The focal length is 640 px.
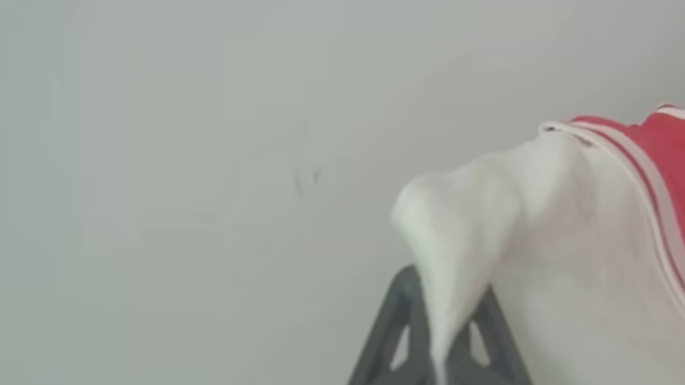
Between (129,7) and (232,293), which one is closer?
(129,7)

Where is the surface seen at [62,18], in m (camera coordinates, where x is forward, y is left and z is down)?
(0.354, 0.137, -0.086)

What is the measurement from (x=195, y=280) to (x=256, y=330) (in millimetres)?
52

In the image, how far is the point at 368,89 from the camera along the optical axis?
0.385 m

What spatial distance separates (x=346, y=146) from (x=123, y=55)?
12.6cm

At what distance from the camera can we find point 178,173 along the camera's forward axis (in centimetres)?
39.0

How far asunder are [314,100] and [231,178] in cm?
6.8

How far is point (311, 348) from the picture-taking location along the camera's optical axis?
44.8 cm

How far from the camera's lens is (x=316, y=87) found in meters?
0.381

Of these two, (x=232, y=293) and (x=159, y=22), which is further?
(x=232, y=293)

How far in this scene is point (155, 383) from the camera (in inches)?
17.35

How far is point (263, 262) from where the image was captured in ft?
1.371

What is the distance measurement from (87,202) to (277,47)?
137 millimetres

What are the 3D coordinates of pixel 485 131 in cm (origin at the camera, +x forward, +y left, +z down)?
(40.3, -9.0, -3.9)

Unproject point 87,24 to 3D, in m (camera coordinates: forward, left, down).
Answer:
(0.357, 0.127, -0.084)

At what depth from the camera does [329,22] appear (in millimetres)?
369

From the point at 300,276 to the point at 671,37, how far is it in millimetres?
288

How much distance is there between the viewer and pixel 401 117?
0.394 metres

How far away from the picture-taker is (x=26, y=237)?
393mm

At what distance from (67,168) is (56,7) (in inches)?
3.33
